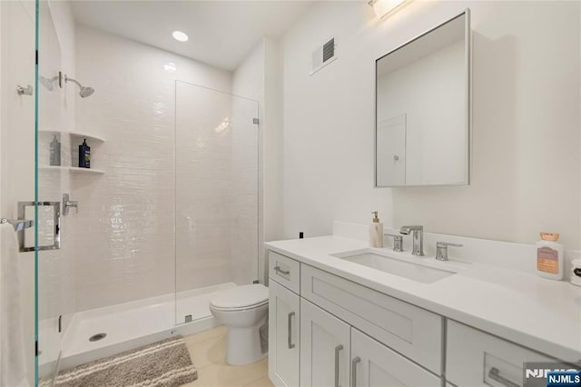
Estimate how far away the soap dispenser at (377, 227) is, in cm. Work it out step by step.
Edges: (376, 210), (376, 247)
Physical size ≈ 20.3 cm
Size in pixels = 247 − 210 = 37 px
Focal length ≈ 240 px
Distance from the camera = focal length × physical size ÷ size in pixels = 240 × 20.3 ÷ 37 = 131.7 cm
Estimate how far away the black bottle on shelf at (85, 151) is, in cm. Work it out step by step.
Edges: (85, 138), (84, 168)
Physical size ≈ 26.9 cm
Size in pixels = √((85 − 84)² + (168 − 138)²) = 30 px
Distance from the camera = focal length × physical size ÷ size in pixels = 240 × 26.9 ÷ 30 = 215.2 cm
